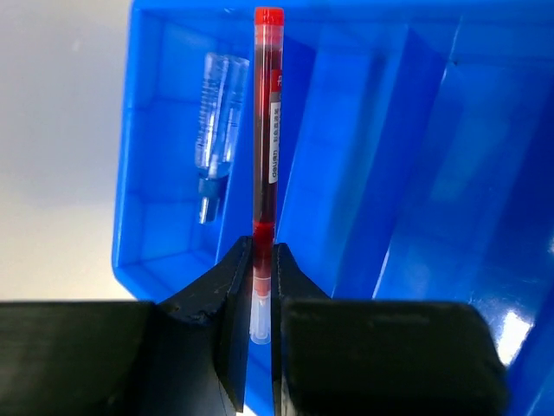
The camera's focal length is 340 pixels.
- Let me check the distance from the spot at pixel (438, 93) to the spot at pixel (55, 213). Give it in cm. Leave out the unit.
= 28.8
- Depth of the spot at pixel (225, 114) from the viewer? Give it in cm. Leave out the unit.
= 25.1
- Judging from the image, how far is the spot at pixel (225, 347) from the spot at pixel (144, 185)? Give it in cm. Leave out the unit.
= 19.8
